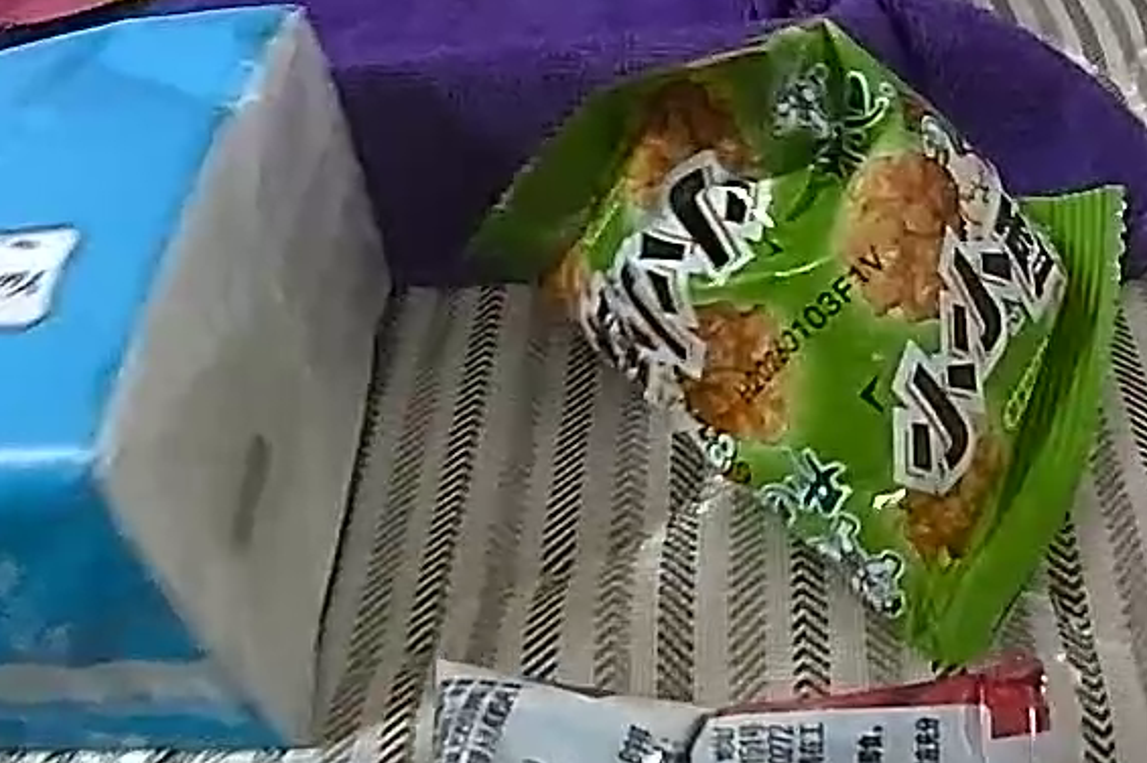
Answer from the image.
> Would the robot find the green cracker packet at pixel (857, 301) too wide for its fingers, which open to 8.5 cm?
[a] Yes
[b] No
b
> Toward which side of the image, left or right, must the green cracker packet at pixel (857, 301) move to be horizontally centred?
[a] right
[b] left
b
